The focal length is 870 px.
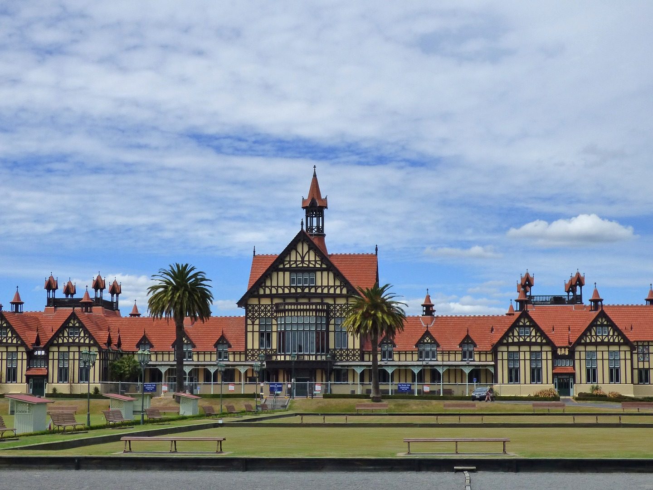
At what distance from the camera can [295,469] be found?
79.1 ft

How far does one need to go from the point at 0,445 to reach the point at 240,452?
27.3 ft

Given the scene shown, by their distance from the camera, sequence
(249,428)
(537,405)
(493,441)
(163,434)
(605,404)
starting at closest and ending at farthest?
(493,441) → (163,434) → (249,428) → (537,405) → (605,404)

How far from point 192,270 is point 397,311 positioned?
18173mm

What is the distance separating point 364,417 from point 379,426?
26.9 ft

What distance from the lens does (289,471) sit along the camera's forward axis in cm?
2406

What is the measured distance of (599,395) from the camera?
7688 cm

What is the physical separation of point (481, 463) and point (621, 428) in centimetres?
2158

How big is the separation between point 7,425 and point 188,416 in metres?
11.2

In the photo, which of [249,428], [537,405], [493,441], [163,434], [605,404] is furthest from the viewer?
[605,404]

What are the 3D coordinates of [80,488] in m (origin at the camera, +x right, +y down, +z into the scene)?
(-5.82, 5.76, 20.44)

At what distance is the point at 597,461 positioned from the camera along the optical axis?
77.6 feet

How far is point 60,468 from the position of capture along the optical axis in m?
24.6

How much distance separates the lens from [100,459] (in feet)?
81.3

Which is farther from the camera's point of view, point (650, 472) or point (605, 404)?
point (605, 404)

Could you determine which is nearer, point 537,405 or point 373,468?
point 373,468

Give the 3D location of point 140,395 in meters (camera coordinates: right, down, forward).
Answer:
(-9.79, 7.95, 45.62)

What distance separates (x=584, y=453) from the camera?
26.8 meters

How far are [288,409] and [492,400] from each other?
17.9 metres

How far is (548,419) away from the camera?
50188 mm

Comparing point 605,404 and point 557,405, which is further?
point 605,404

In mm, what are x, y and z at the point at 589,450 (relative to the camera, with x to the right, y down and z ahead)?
(8714, 6793, 28641)

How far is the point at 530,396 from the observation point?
253ft
